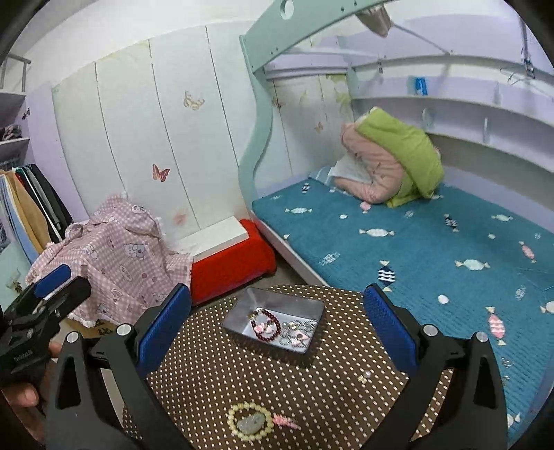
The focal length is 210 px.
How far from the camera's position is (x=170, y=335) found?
8.1 cm

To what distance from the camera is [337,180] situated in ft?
4.536

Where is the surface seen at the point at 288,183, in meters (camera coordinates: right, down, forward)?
(0.096, -0.327, 1.649)

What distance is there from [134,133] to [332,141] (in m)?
1.515

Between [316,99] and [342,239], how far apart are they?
1.171m

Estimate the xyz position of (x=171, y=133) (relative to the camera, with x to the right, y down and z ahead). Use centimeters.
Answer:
(-66.9, -58.9, 115.2)

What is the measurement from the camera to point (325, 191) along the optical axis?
145.3 cm

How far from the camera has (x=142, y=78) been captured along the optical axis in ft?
2.982

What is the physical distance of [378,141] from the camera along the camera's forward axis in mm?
1048

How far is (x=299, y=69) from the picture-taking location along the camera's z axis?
1.280 m

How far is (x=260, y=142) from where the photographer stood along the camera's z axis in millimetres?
1418

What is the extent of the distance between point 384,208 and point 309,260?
22.16 inches

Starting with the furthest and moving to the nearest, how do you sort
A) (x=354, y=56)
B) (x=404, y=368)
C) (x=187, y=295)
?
1. (x=354, y=56)
2. (x=187, y=295)
3. (x=404, y=368)

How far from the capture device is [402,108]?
1.194 m

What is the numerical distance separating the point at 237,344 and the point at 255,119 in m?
1.388

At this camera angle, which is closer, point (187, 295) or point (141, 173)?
point (187, 295)

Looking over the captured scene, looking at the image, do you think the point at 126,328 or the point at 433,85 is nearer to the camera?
the point at 126,328

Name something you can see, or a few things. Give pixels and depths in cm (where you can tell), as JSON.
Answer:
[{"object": "red bracelet", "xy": [265, 325]}, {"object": "pearl bracelet", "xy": [249, 421]}, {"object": "tin", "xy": [242, 311], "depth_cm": 35.5}, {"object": "white lid", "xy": [216, 237], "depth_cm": 133.6}, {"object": "pink checked cloth", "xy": [118, 249], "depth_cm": 79.4}]
